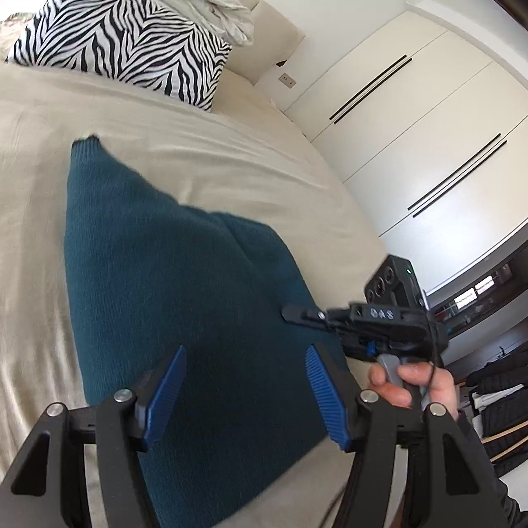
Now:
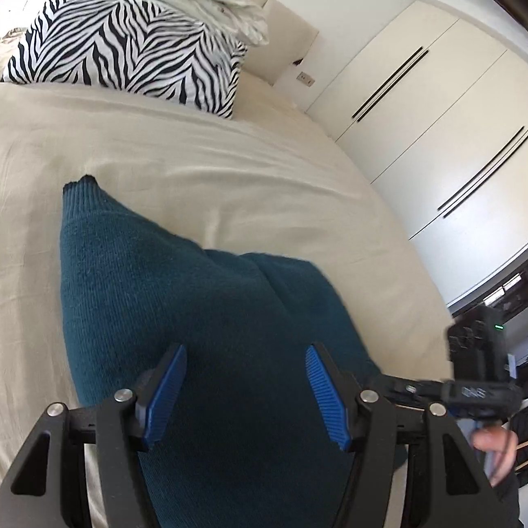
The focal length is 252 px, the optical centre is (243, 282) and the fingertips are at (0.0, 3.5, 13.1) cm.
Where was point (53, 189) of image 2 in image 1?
[57, 150]
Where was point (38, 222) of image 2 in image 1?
[43, 173]
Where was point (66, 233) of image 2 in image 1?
[73, 176]
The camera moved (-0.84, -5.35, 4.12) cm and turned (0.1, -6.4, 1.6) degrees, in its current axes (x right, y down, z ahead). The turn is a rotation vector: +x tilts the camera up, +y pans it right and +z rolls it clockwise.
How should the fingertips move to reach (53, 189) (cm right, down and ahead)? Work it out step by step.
In image 1: (57, 150)
Lens distortion: too large to triangulate
Depth by eye ≈ 17.6 cm
Right of the camera ≈ -18.2 cm
Down from the camera ≈ -8.8 cm
From the fingertips = (right, down, depth) − fingertips = (-18.2, -8.8, 17.6) − (0.0, 3.5, 13.1) = (-18.2, -12.3, 4.5) cm
Between the fingers? no
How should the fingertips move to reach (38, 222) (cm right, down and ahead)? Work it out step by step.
In image 1: (43, 173)
Lens distortion: too large to triangulate
Depth by eye ≈ 15.7 cm
Right of the camera ≈ -17.6 cm
Down from the camera ≈ -5.1 cm
From the fingertips = (right, down, depth) − fingertips = (-17.6, -5.1, 15.7) − (0.0, 3.5, 13.1) = (-17.6, -8.6, 2.6) cm
Between the fingers? no
